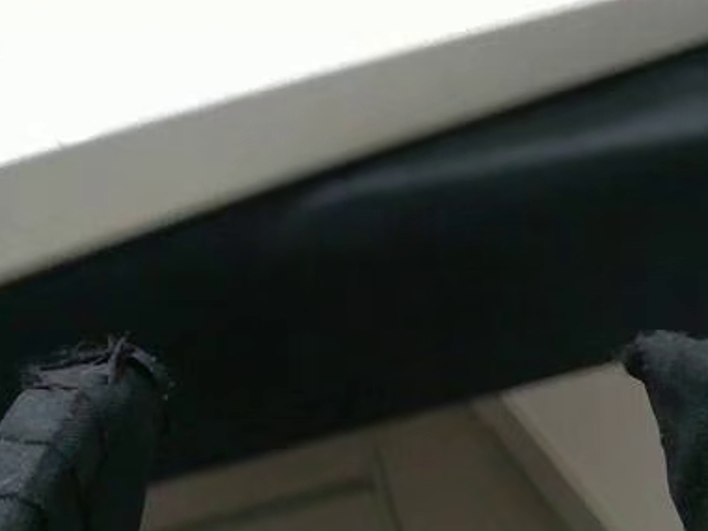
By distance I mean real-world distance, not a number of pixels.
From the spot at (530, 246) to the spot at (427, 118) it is 0.055 meters.
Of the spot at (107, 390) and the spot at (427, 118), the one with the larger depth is the spot at (427, 118).
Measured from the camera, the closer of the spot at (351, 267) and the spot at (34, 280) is the spot at (34, 280).
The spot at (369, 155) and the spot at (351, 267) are 0.040 meters apart.
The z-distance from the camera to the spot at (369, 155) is 0.246 meters.
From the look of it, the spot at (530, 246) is 0.250 meters from the camera.
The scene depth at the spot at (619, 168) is 0.252 meters.
